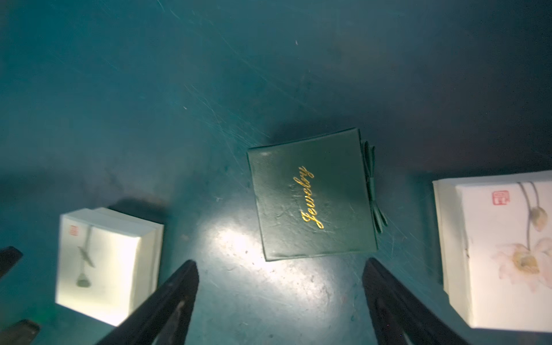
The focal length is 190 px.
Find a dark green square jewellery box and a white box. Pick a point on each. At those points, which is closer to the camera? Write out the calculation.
Dark green square jewellery box: at (320, 216), depth ≈ 14.4 cm
White box: at (110, 243), depth ≈ 18.1 cm
Compare the depths: 14.4 < 18.1
Closer to the camera: dark green square jewellery box
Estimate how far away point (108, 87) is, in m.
0.223
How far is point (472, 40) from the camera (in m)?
0.150
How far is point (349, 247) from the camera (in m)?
0.141
